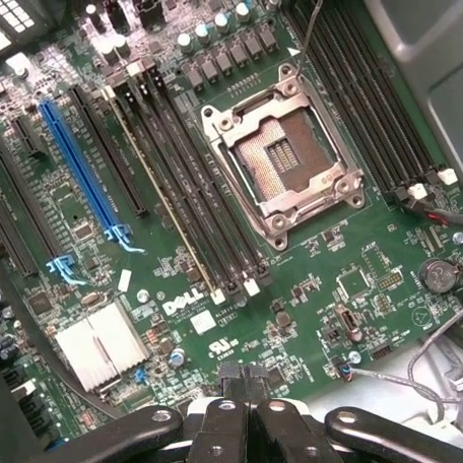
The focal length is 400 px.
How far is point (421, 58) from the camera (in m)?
0.234
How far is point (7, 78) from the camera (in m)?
0.259
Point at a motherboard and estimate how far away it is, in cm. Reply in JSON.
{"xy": [185, 200], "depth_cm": 25.5}
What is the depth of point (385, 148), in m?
0.252
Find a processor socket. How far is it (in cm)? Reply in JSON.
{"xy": [289, 168], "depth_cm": 25.5}
